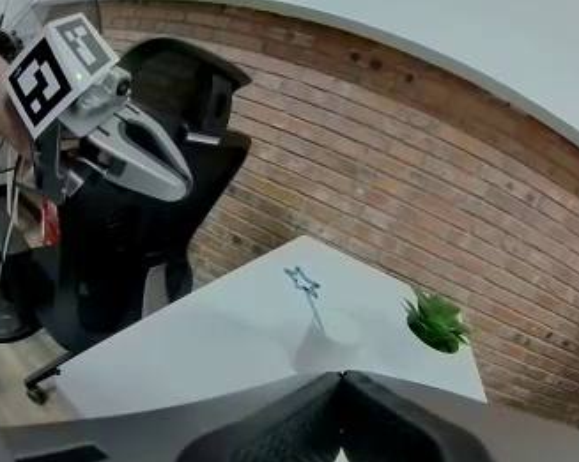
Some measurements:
The camera is separated from pixel x=165, y=213 by 0.73 m.
The z-distance from the camera to pixel x=232, y=154 is 0.78 m.
As the crow flies, pixel x=463, y=292 to pixel x=232, y=154 is 0.90 m.
